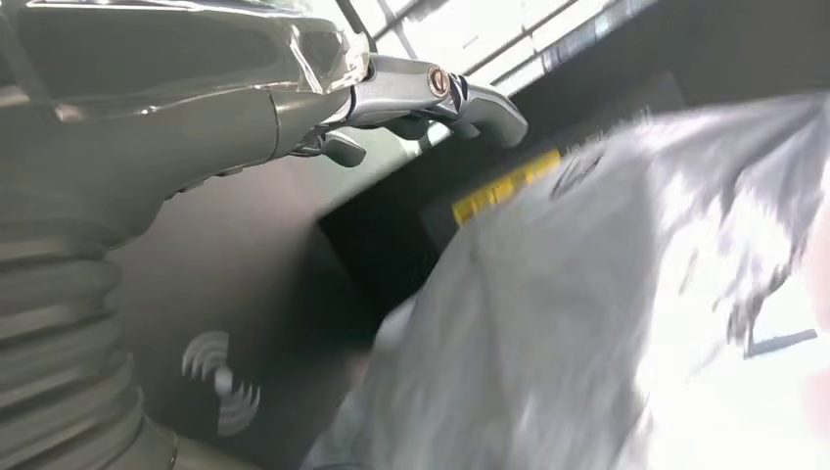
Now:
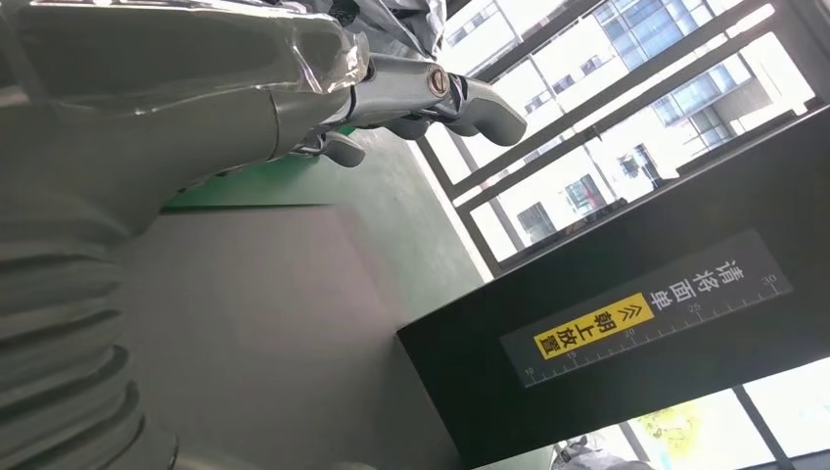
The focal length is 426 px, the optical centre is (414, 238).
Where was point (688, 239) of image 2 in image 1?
[608, 86]
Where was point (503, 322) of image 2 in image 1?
[420, 193]
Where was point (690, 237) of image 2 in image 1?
[610, 83]
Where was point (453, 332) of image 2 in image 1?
[371, 208]
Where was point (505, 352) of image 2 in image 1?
[423, 224]
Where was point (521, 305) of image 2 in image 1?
[438, 173]
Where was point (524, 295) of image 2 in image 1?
[441, 161]
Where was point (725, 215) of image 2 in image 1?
[647, 56]
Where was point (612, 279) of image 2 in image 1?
[530, 136]
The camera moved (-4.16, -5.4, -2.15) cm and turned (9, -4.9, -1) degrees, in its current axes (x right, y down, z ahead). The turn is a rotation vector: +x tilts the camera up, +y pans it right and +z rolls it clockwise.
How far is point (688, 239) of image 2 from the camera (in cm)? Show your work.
Same point in image 1: (608, 86)
Lens distortion: small
Without the rotation = (608, 86) rotated by (-9, 4.9, 1) degrees = (647, 157)
Disparity in y = 157 - 239 = -82 px
Pixels from centre = 157 - 238 = -81 px
Depth = (focal length * move down - pixels from centre * move ahead) / disparity = (426 * (-5.4) - (-81) * (-2.15)) / (-82) = (-2300.4 - 174.15) / (-82) = -2474.55 / (-82) = 30.2 cm
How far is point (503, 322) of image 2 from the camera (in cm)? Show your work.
Same point in image 1: (420, 193)
Lens distortion: small
Without the rotation = (420, 193) rotated by (-9, 4.9, 1) degrees = (457, 261)
Disparity in y = 261 - 322 = -61 px
Pixels from centre = 261 - 238 = 23 px
Depth = (focal length * move down - pixels from centre * move ahead) / disparity = (426 * (-5.4) - 23 * (-2.15)) / (-61) = (-2300.4 - (-49.45)) / (-61) = -2250.95 / (-61) = 36.9 cm
